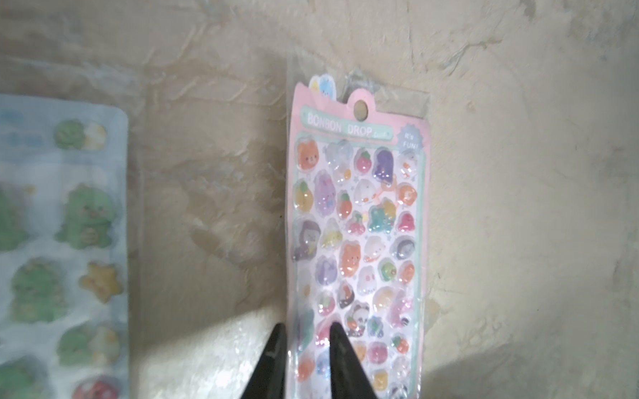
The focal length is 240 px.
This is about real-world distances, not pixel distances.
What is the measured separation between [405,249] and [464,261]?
57 millimetres

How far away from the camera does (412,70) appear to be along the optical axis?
133 mm

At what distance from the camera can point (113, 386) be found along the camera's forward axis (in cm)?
8.4

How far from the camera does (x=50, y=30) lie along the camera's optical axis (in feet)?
0.224

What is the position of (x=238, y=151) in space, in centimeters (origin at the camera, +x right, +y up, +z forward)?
(-3.3, 1.8, 9.6)

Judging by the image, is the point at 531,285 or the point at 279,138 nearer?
the point at 279,138

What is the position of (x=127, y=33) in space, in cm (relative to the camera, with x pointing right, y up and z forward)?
(-6.5, 5.2, 7.7)

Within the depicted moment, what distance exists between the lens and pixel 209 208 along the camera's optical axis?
9.3 centimetres

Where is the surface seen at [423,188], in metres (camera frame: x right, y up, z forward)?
(0.061, 0.006, 0.144)

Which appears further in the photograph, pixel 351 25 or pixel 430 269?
pixel 430 269

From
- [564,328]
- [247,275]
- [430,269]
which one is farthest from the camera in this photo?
[564,328]

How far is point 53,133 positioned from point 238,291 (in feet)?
0.262

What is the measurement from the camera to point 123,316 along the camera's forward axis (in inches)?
3.28

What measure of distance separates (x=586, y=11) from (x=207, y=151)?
0.324 m

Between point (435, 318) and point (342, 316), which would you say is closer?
point (342, 316)

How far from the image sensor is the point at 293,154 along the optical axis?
10.2cm

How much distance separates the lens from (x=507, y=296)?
19.6 cm

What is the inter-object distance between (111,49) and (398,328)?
17.8cm

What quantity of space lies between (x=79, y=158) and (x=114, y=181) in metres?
0.011

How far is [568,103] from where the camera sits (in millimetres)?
212

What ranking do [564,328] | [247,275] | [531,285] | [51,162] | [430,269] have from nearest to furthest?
1. [51,162]
2. [247,275]
3. [430,269]
4. [531,285]
5. [564,328]

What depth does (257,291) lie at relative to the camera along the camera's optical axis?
0.105m

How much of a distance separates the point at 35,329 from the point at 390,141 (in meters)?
0.156
